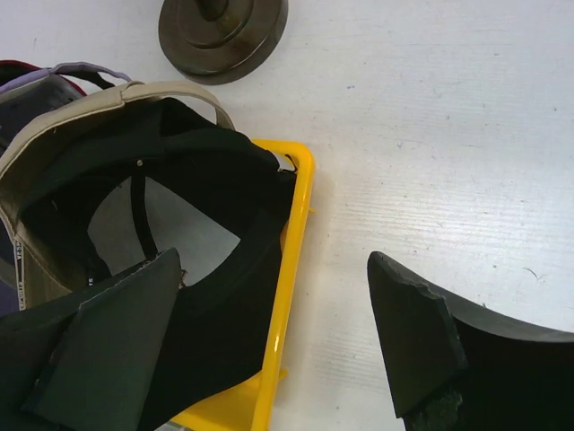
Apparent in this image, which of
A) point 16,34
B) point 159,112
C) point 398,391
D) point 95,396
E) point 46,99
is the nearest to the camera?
point 95,396

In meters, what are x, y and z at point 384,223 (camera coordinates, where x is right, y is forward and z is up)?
(0.087, 0.315, -0.002)

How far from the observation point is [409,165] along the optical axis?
0.315 meters

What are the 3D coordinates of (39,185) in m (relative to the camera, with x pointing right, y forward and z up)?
(-0.153, 0.213, 0.022)

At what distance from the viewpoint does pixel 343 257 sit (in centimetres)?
32.3

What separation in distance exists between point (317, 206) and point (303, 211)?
5.7 cm

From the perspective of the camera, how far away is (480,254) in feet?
0.944

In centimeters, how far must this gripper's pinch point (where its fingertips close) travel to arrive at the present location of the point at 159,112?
13.5

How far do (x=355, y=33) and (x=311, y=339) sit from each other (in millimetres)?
299

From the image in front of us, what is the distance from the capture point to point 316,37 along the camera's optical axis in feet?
1.181

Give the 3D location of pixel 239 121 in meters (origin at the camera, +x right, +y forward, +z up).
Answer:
(-0.052, 0.376, 0.106)

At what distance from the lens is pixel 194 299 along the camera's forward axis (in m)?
0.320

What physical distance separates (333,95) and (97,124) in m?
0.215

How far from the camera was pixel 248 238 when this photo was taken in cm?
33.2

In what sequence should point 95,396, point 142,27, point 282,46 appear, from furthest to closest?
point 142,27 > point 282,46 > point 95,396

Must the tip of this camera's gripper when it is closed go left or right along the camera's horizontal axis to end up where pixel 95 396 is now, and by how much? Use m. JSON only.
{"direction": "left", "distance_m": 0.041}

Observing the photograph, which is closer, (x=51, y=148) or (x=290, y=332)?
(x=51, y=148)

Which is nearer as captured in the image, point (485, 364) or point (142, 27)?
point (485, 364)

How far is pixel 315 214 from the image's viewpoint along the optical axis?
1.102 ft

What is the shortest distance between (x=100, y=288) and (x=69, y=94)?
0.249 meters

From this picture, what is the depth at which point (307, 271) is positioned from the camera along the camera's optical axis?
1.088 feet

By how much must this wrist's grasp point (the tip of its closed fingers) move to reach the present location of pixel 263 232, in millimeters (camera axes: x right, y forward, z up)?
(-16, 182, 6)

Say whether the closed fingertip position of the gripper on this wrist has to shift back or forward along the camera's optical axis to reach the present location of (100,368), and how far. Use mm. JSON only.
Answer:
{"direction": "back", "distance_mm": 62}

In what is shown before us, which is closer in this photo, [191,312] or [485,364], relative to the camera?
[485,364]

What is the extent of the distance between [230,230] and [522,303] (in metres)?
0.259

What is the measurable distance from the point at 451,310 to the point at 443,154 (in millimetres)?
252

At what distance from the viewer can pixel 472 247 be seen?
0.953 ft
